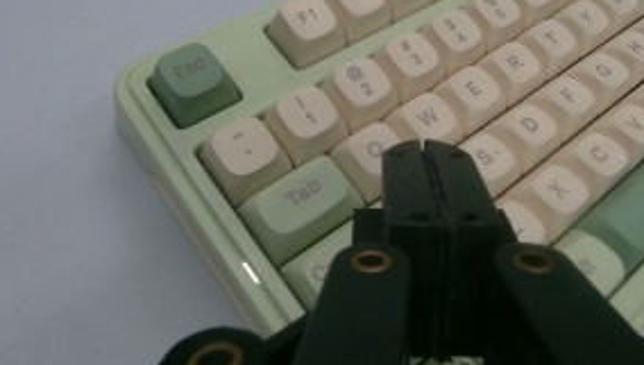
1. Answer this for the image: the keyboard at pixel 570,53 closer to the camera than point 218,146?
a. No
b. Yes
a. No
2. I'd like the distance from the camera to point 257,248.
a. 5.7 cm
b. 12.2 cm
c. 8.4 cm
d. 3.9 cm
b. 12.2 cm
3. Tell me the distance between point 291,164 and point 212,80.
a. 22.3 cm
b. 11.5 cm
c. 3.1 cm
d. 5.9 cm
c. 3.1 cm
